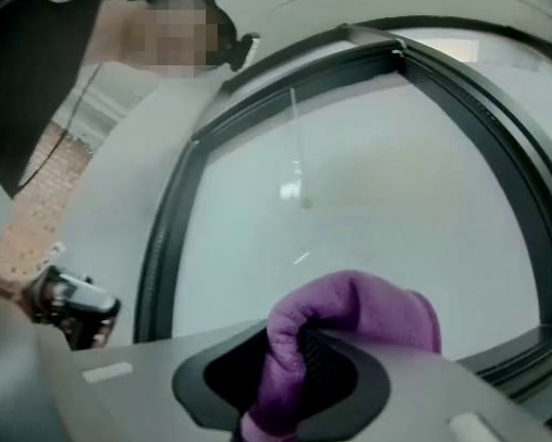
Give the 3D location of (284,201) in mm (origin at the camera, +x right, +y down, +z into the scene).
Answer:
(19, -41, 353)

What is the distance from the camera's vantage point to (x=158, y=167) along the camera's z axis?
57.2 centimetres

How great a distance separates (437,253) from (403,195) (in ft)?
0.355

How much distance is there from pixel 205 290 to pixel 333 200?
0.359 metres

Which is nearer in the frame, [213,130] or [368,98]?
[368,98]

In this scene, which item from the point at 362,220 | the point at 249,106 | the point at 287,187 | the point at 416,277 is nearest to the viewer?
the point at 416,277

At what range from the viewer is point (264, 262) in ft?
1.061

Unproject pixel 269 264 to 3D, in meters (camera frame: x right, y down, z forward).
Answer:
(-0.013, 0.085, 0.316)

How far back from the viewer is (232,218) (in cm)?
41.8

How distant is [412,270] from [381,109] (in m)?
0.358

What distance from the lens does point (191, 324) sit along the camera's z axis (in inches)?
13.59

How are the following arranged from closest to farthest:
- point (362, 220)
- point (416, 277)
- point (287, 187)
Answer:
point (416, 277)
point (362, 220)
point (287, 187)

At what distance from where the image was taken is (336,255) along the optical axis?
259 mm

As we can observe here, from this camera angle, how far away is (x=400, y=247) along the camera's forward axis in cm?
21.1

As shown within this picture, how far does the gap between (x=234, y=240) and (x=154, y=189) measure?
0.413 metres

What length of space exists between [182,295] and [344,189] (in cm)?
48.5

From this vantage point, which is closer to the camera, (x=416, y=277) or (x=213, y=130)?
(x=416, y=277)

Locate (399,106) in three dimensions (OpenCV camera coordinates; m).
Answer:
(0.277, -0.274, 0.286)

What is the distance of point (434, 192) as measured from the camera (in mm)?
205

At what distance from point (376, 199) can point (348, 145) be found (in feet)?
0.468

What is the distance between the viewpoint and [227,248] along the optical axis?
38.8 cm

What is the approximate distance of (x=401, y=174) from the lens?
0.245 metres
